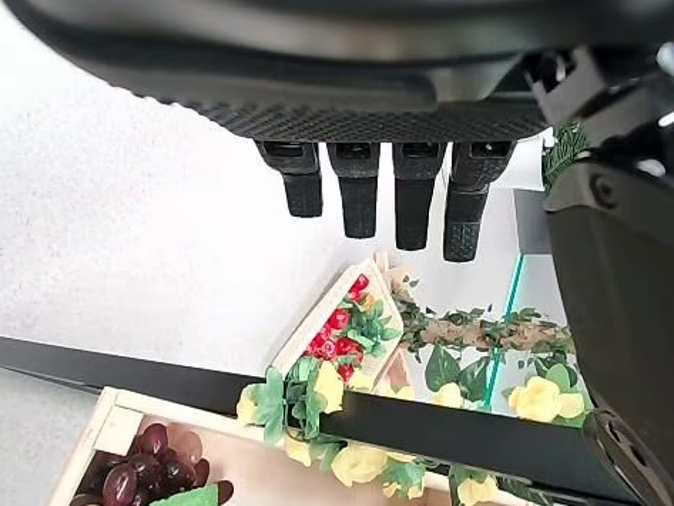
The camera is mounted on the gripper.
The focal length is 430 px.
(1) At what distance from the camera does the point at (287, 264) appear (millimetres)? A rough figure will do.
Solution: around 1016 millimetres
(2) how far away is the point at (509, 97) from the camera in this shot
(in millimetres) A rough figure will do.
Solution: around 71 millimetres
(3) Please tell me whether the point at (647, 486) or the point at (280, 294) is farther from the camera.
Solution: the point at (280, 294)
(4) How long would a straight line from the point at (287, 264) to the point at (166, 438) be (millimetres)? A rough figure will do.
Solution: around 701 millimetres
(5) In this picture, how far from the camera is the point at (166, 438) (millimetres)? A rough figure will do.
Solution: around 324 millimetres
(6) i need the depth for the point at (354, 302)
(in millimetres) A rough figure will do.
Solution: around 1173 millimetres
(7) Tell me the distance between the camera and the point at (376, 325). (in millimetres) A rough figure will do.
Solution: around 1214 millimetres
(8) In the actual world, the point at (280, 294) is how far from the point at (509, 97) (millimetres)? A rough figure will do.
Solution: around 945 millimetres
